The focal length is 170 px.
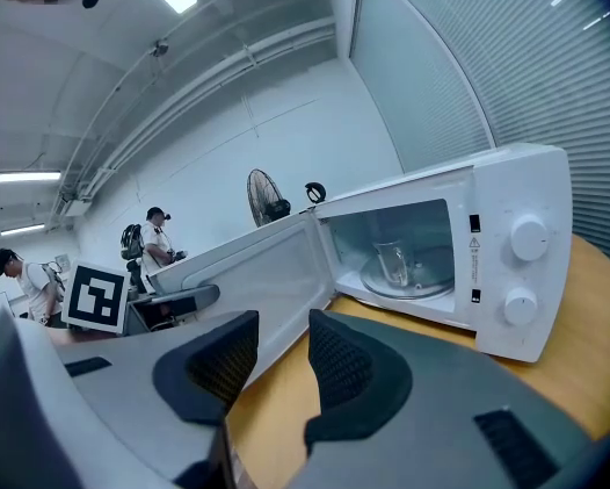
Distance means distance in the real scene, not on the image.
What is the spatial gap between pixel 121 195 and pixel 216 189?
248.9 centimetres

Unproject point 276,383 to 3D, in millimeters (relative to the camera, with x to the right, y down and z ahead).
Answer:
(-44, 258, 282)

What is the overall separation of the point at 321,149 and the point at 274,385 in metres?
2.023

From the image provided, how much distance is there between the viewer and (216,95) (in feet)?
5.716

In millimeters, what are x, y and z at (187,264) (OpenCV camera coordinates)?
(-166, 32, 218)

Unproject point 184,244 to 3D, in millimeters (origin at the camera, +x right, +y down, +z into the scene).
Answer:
(-1851, 40, 2353)

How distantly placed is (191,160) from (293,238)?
2563mm

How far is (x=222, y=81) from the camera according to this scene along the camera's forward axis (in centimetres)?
136.4

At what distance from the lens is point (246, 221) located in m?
2.133

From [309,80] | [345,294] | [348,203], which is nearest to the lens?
[348,203]

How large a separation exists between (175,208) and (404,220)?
290.1 cm

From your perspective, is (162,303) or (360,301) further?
(360,301)

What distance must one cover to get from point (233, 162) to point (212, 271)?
7.153ft

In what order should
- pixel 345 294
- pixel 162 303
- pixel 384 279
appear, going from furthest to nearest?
pixel 345 294 > pixel 384 279 > pixel 162 303

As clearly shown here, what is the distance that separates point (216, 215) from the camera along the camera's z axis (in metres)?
2.172

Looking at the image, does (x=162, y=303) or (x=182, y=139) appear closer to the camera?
(x=162, y=303)

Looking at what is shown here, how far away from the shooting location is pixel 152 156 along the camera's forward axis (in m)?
2.056

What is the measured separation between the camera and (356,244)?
1.779 feet

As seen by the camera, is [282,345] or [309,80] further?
[309,80]

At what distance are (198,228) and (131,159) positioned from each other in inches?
84.90

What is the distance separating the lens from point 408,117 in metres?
1.071

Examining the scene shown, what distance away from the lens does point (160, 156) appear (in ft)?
6.703

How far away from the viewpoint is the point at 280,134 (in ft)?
5.978
